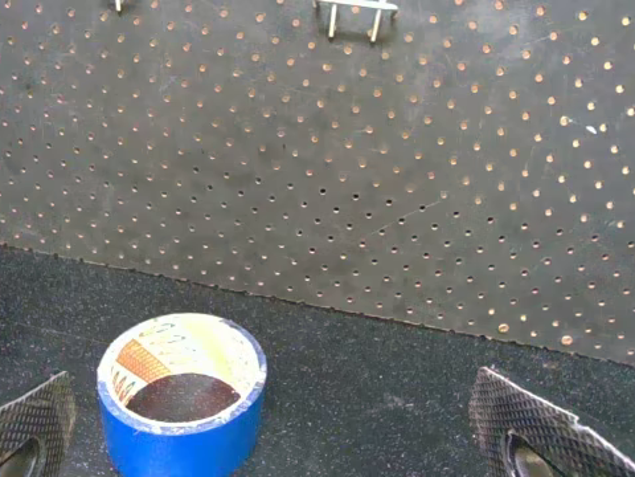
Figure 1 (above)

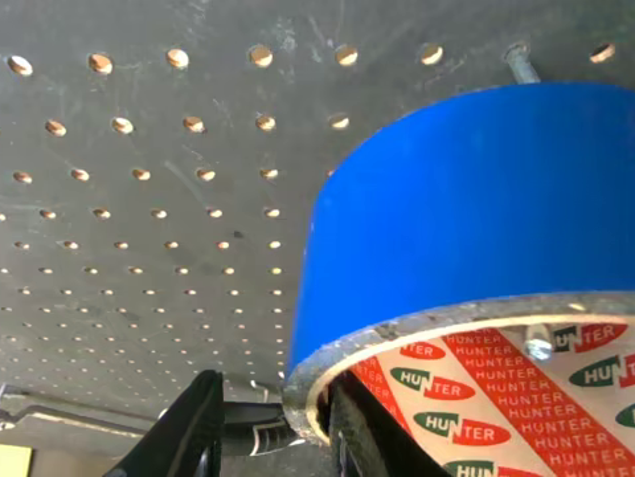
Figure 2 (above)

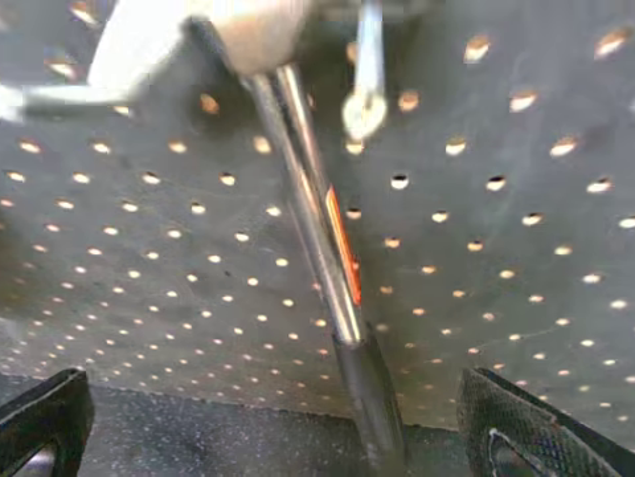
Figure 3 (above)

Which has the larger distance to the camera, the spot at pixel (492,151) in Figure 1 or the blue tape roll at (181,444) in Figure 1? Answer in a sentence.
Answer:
Between the spot at pixel (492,151) in Figure 1 and the blue tape roll at (181,444) in Figure 1, the greater distance from the camera belongs to the spot at pixel (492,151) in Figure 1.
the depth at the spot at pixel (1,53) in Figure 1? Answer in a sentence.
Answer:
The estimated depth of the spot at pixel (1,53) in Figure 1 from the camera is 31.5 cm.
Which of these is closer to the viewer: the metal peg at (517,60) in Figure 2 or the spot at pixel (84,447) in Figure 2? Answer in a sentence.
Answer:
The metal peg at (517,60) in Figure 2 and the spot at pixel (84,447) in Figure 2 differ in depth, and the closer of them is the metal peg at (517,60) in Figure 2.
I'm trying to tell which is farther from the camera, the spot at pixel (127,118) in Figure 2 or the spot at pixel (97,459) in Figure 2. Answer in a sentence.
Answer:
Depth comparison of the spot at pixel (127,118) in Figure 2 and the spot at pixel (97,459) in Figure 2: the farther is the spot at pixel (97,459) in Figure 2.
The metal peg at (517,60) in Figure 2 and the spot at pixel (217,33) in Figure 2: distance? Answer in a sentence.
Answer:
A straight line from the metal peg at (517,60) in Figure 2 to the spot at pixel (217,33) in Figure 2 would be 6.3 cm long.
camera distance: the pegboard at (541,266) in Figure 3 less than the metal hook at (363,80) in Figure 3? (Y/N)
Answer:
N.
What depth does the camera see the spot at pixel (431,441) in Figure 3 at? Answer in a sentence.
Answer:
From where the picture was taken, the spot at pixel (431,441) in Figure 3 is about 25.3 cm away.
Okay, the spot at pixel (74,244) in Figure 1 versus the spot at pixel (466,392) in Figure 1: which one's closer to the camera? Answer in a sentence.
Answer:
In the depth comparison of the spot at pixel (74,244) in Figure 1 and the spot at pixel (466,392) in Figure 1, the closer one is the spot at pixel (466,392) in Figure 1.
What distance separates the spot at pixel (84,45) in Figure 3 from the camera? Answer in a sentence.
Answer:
The z-distance from the camera to the spot at pixel (84,45) in Figure 3 is 10.8 cm.
